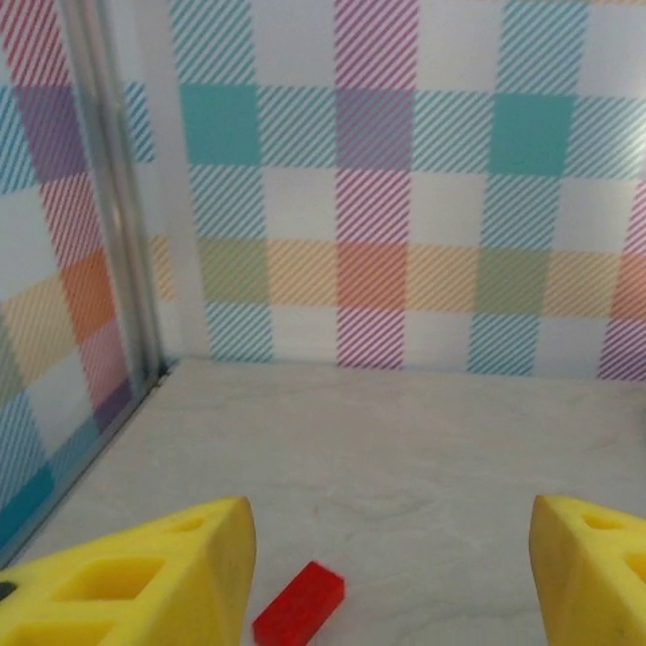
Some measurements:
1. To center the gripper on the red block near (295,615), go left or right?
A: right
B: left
B
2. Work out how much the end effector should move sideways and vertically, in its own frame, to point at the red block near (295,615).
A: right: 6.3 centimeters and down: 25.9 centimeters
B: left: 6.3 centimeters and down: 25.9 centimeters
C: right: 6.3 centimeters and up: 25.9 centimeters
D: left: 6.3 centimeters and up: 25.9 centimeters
B
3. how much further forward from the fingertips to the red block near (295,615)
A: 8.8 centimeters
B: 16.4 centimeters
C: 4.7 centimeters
B
